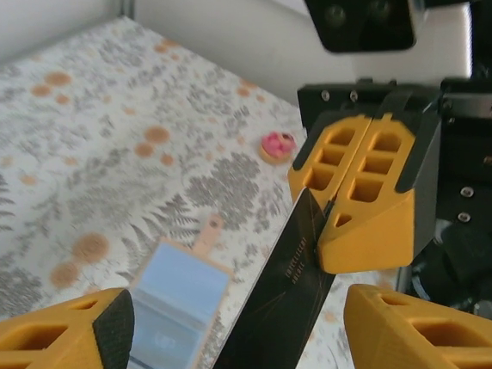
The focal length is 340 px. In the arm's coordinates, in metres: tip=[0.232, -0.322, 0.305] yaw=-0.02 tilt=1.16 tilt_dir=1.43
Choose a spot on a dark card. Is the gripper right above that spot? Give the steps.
Dark card: pixel (290, 302)
Spot straight below the gripper: (232, 311)
Offset right in the picture ≈ 0.023 m
Offset up in the picture ≈ 0.008 m
Picture right, in the arm's axes = (cos(yaw), sin(yaw)) = (cos(-0.02), sin(-0.02)) = (1.000, -0.020)
Picture up, in the arm's axes = (-sin(yaw), cos(yaw)) = (0.020, 1.000)
Move = offset right · picture right + offset up · picture up = 0.023 · (1.000, -0.020) + 0.008 · (0.020, 1.000) = (0.023, 0.008) m
Target = tip + move = (0.232, -0.322) + (0.023, 0.008) = (0.255, -0.314) m
Distance to move = √(0.023² + 0.008²) = 0.024 m
Lined up (within 0.02 m)? 0.024 ≥ 0.02, so no
